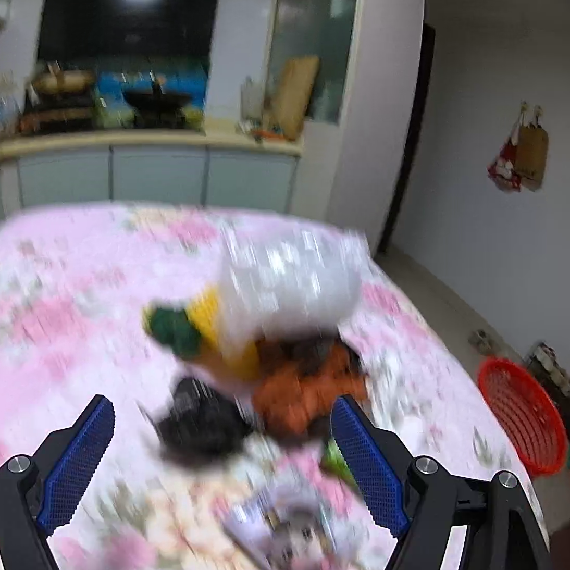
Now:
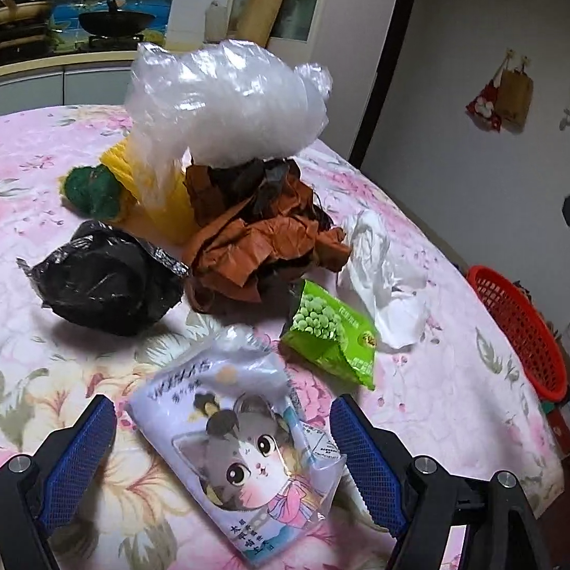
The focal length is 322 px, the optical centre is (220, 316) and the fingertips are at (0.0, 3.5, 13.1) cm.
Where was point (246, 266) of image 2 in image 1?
[301, 419]
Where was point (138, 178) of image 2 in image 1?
[221, 339]
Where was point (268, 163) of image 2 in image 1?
[319, 338]
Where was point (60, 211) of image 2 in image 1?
[145, 342]
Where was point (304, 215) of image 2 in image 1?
[342, 374]
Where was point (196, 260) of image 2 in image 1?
[266, 410]
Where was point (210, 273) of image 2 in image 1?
[275, 419]
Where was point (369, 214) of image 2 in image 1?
[391, 352]
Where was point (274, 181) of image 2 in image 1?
[323, 355]
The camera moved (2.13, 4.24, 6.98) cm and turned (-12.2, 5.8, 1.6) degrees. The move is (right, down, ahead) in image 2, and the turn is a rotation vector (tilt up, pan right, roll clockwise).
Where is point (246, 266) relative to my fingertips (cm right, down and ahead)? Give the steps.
In image 1: (301, 419)
Lens distortion: too large to triangulate
Estimated depth ≈ 13.8 cm
Right of the camera = (x - centre x) · depth / focal length = (246 - 220) · 13.8 / 322 = 1.1 cm
Down from the camera = (y - centre y) · depth / focal length = (266 - 316) · 13.8 / 322 = -2.1 cm
From the fingertips = (right, down, depth) - fingertips = (1.1, -2.1, 13.8) - (0.0, 3.5, 13.1) = (1.1, -5.6, 0.7) cm
Between the fingers? no
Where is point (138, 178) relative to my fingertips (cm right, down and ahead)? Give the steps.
In image 1: (221, 339)
Lens distortion: too large to triangulate
Estimated depth ≈ 15.9 cm
Right of the camera ≈ -4.4 cm
Down from the camera ≈ -7.4 cm
From the fingertips = (right, down, depth) - fingertips = (-4.4, -7.4, 15.9) - (0.0, 3.5, 13.1) = (-4.4, -10.9, 2.8) cm
Between the fingers? no
